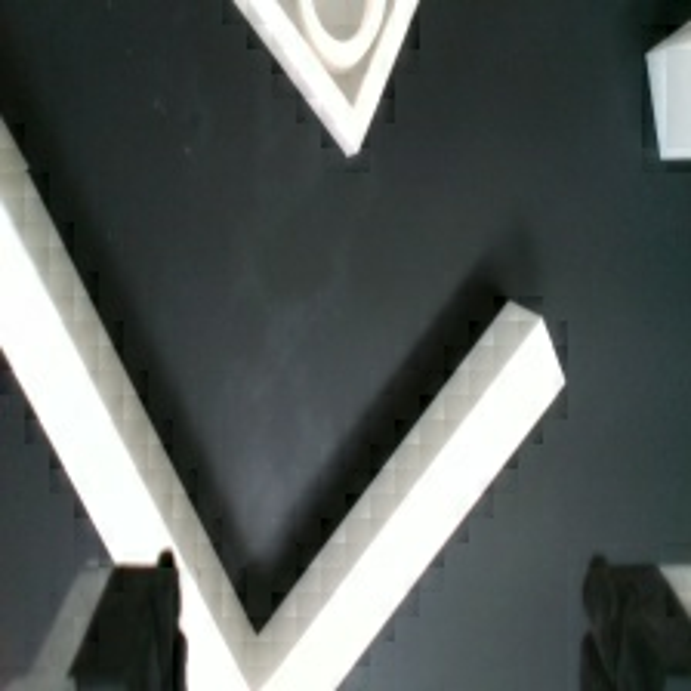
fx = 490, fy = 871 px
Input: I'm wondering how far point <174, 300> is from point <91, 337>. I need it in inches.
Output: around 1.3 inches
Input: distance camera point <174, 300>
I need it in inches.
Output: around 8.3 inches
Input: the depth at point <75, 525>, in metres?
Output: around 0.215 metres
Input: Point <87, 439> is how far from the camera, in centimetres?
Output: around 18.6 centimetres
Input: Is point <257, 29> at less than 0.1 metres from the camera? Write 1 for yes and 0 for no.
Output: 0
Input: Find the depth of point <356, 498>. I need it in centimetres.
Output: around 23.4 centimetres
